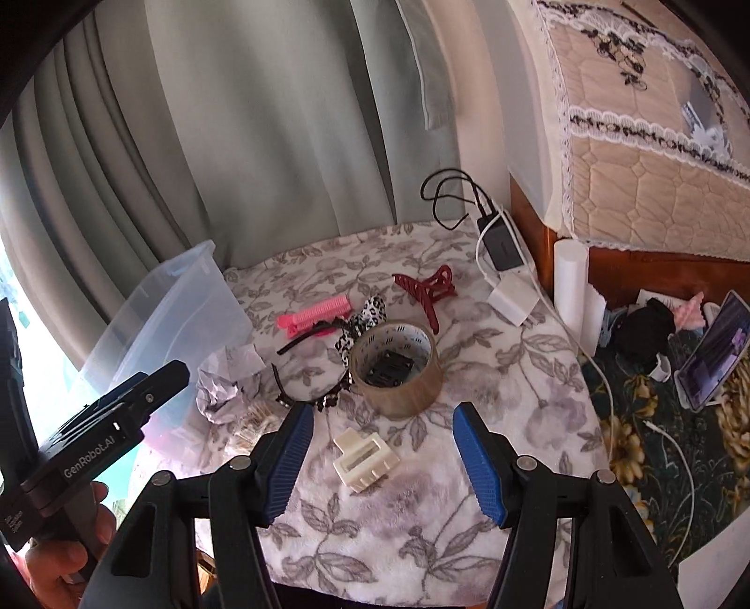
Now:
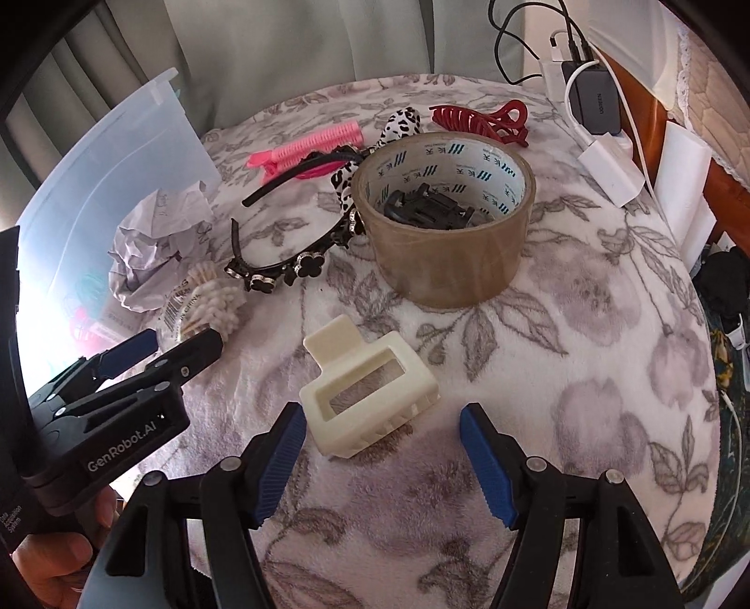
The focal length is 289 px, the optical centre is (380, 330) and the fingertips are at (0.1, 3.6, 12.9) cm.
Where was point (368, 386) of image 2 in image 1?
[364, 458]
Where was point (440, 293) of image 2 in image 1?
[397, 410]
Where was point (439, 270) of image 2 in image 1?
[393, 402]
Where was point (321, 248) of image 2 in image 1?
[335, 392]
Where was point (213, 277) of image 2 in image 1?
[272, 411]
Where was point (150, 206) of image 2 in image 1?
[223, 359]
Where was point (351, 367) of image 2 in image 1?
[356, 450]
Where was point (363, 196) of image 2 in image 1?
[354, 369]
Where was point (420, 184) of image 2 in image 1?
[385, 350]
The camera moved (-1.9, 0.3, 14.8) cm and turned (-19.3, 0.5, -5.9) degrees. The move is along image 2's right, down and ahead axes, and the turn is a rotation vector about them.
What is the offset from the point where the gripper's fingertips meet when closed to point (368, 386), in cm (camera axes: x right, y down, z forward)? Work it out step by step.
Same point in image 1: (364, 458)
Lens distortion: too large to triangulate
Depth ≈ 13.3 cm
Right of the camera = (x − centre x) × depth / focal length = (368 − 380) × 13.3 / 289 = -0.6 cm
Down from the camera = (y − centre y) × depth / focal length = (386 − 330) × 13.3 / 289 = 2.6 cm
Offset = (right, down, depth) − fingertips = (-0.6, 2.6, 13.3) − (0.1, 3.6, 12.9) = (-0.7, -1.0, 0.4) cm
Between the fingers? maybe
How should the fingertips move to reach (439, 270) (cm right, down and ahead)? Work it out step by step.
Same point in image 1: (393, 402)
Lens distortion: too large to triangulate
Depth ≈ 11.6 cm
Right of the camera ≈ 2.5 cm
Down from the camera ≈ -2.5 cm
Offset = (right, down, depth) − fingertips = (2.5, -2.5, 11.6) − (0.1, 3.6, 12.9) = (2.4, -6.1, -1.3) cm
Between the fingers? no
